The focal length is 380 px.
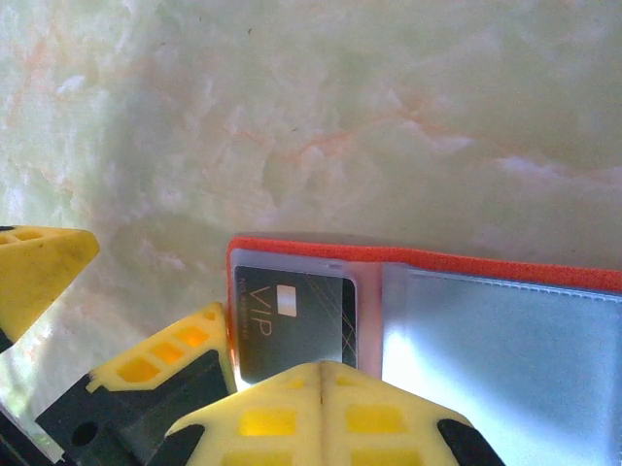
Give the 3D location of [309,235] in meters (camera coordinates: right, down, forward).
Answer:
(-0.002, 0.001, 0.140)

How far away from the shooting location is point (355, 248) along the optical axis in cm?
13.0

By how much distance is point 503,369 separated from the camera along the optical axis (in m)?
0.10

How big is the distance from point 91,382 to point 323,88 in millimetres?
118

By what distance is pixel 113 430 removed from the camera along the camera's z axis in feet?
0.33

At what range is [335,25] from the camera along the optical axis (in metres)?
0.12

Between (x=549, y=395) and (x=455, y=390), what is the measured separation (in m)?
0.02

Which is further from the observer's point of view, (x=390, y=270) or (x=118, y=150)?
(x=118, y=150)

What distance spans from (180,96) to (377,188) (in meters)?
0.10

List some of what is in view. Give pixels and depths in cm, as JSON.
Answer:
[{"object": "table", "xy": [389, 116], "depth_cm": 12.0}, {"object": "open card holder", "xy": [487, 269], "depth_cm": 10.8}]

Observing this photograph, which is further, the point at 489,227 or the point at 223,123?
the point at 223,123

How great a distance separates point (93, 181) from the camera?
8.31 inches

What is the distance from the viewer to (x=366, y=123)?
0.12m

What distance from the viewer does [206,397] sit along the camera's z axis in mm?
125

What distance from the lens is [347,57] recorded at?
0.12m

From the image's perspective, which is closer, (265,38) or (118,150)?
(265,38)

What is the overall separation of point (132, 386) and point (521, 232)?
11.9 cm

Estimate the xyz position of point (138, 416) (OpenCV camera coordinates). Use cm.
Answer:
(-4.7, 5.0, 10.1)
